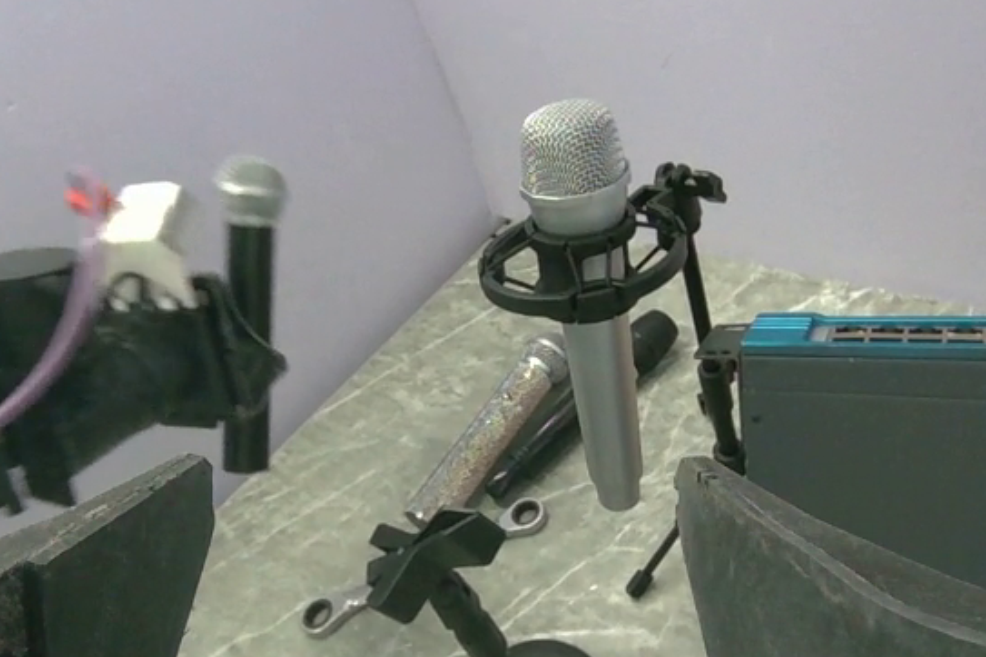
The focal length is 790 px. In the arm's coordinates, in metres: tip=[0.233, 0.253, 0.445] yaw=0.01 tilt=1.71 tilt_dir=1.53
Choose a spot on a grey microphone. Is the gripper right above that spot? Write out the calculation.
Grey microphone: at (576, 176)
Spot straight below the gripper: below the image
Error right in the image ~ 0.030 m
Error up in the image ~ 0.205 m
Image right, in the arm's axes = (cos(yaw), sin(yaw)) = (cos(0.01), sin(0.01)) = (1.000, 0.010)
Image up, in the arm's axes = (-sin(yaw), cos(yaw)) = (-0.010, 1.000)
Move = error right * image right + error up * image up = 0.030 * (1.000, 0.010) + 0.205 * (-0.010, 1.000) = (0.028, 0.205) m
New position = tip + move = (0.233, 0.253) + (0.028, 0.205) = (0.261, 0.458) m
Length of the move = sqrt(0.028**2 + 0.205**2) = 0.207 m
Lined up (within 0.02 m)? 0.207 >= 0.02, so no
